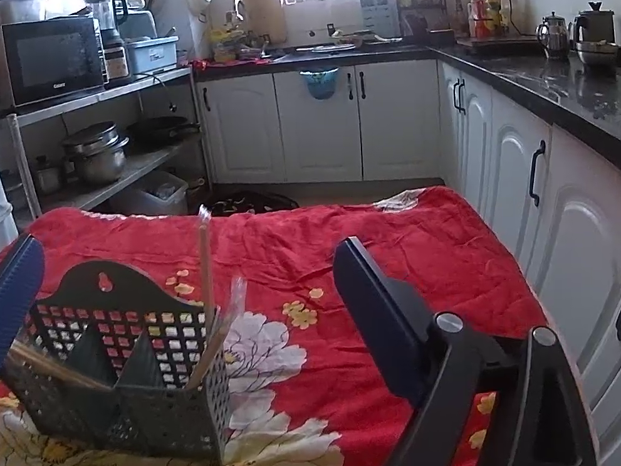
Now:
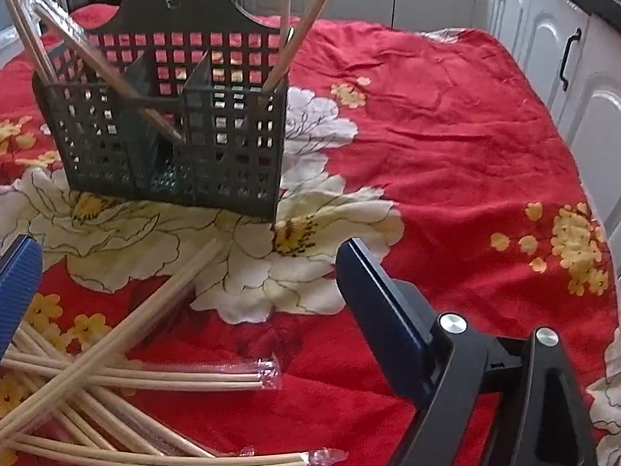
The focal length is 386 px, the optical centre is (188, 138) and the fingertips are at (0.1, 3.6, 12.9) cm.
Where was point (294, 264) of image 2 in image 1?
out of view
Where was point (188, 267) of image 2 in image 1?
out of view
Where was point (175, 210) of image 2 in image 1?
[131, 460]
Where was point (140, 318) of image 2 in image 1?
out of view
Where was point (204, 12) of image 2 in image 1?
[135, 295]
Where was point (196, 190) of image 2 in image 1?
[147, 444]
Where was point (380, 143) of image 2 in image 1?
[328, 370]
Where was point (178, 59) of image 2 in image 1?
[119, 331]
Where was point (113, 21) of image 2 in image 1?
[57, 295]
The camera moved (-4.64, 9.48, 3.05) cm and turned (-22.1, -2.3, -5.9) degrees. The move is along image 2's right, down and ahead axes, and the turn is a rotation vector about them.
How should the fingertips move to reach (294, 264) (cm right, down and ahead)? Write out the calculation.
Same point in image 1: out of view, so can't triangulate
Estimated depth ~ 23.3 cm
Right of the camera ~ 6.8 cm
Down from the camera ~ 8.1 cm
Offset = (right, down, depth) - fingertips = (6.8, 8.1, 23.3) - (0.1, 3.6, 12.9) = (6.7, 4.5, 10.4) cm
Is that point where the fingertips would close? no
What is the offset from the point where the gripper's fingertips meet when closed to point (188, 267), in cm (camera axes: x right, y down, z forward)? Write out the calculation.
Same point in image 1: out of view, so can't triangulate
Estimated depth ~ 23.7 cm
Right of the camera ~ 0.0 cm
Down from the camera ~ 8.2 cm
Offset = (right, down, depth) - fingertips = (0.0, 8.2, 23.7) - (0.1, 3.6, 12.9) = (-0.1, 4.6, 10.8) cm
Is that point where the fingertips would close? no
